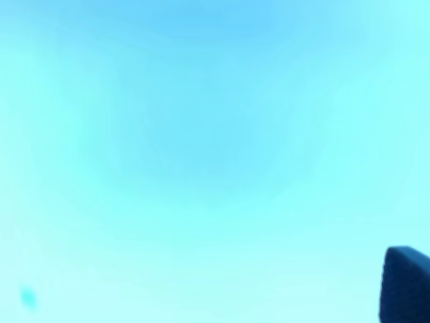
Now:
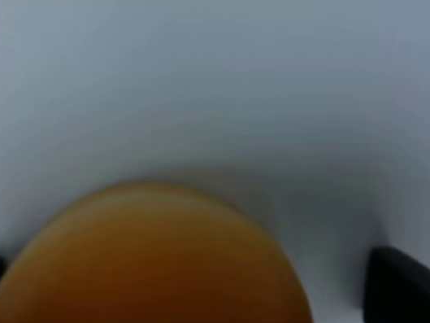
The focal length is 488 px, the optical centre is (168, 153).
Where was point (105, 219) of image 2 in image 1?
out of view
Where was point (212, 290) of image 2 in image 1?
out of view
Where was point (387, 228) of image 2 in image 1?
out of view
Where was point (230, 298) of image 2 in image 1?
out of view
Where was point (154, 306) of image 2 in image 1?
out of view
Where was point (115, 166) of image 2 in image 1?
out of view
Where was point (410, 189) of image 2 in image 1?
out of view
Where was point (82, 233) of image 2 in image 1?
out of view
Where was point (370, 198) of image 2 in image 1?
out of view
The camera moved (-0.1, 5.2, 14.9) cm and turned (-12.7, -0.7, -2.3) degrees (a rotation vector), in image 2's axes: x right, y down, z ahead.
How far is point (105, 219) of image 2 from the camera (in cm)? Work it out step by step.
Same point in image 1: out of view, so can't triangulate
Depth ≈ 9.7 cm
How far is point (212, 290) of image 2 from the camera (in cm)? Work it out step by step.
Same point in image 1: out of view, so can't triangulate
Depth ≈ 8.7 cm
